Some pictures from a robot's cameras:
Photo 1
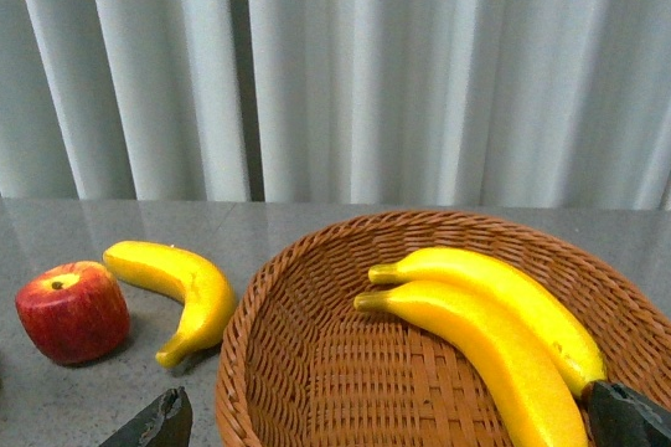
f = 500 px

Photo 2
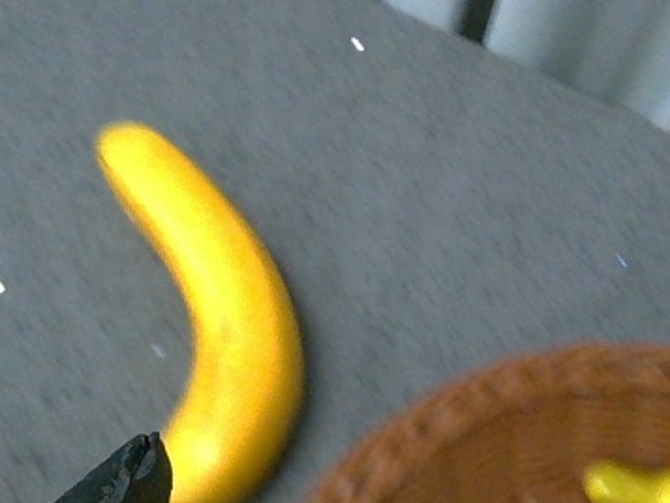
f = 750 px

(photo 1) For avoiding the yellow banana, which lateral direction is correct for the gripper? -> left
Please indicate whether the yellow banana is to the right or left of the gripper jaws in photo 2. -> left
